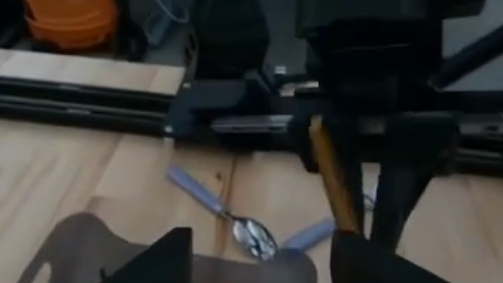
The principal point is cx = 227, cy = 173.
Prompt: Measured from the camera, what are the coordinates of the slim bluish-silver handle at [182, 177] along x right, y up, z backward? Please use centimetres.
Response: -4.8, -0.6, -52.6

